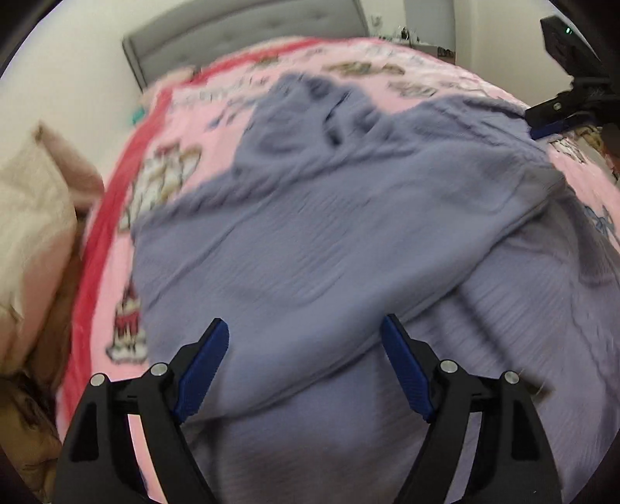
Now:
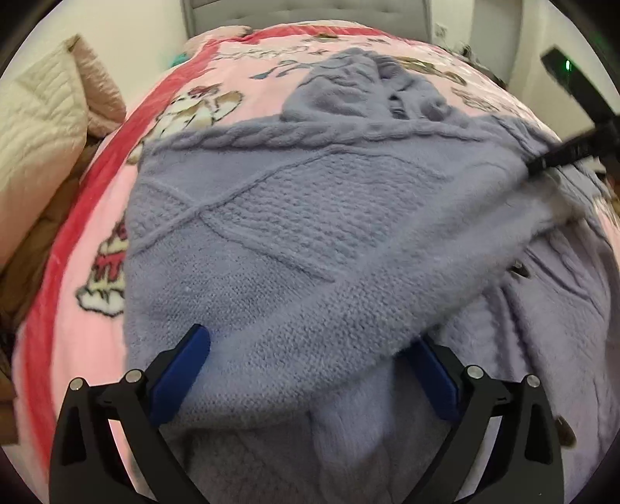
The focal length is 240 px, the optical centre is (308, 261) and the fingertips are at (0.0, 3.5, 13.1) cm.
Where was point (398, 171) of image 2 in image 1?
[331, 202]
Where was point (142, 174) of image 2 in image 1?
[137, 247]
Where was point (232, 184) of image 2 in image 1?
[206, 242]
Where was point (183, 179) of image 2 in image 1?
[169, 245]
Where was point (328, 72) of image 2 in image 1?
[266, 112]
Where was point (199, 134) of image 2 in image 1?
[173, 205]
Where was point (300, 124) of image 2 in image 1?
[247, 178]
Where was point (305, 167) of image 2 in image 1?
[258, 216]
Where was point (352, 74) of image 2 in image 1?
[288, 107]
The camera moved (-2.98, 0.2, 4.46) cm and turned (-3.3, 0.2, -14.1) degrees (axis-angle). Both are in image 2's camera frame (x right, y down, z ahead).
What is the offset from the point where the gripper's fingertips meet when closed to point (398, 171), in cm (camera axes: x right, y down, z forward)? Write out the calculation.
Match in image 1: (331, 202)
Lens distortion: too large to triangulate
Depth by eye ≈ 13.7 cm
Right of the camera ≈ 5.7 cm
Down from the camera ≈ -5.7 cm
From the fingertips = (right, down, depth) − fingertips = (5.7, -5.7, 13.7) − (0.0, 3.5, 13.1) = (5.7, -9.2, 0.6) cm
Between the fingers? no
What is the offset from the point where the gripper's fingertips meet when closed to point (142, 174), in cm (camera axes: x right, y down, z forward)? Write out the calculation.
Match in image 1: (137, 247)
Lens distortion: too large to triangulate
Depth by eye ≈ 13.6 cm
Right of the camera ≈ -12.1 cm
Down from the camera ≈ -6.3 cm
From the fingertips = (right, down, depth) − fingertips = (-12.1, -6.3, 13.6) − (0.0, 3.5, 13.1) = (-12.1, -9.8, 0.5) cm
Between the fingers? no
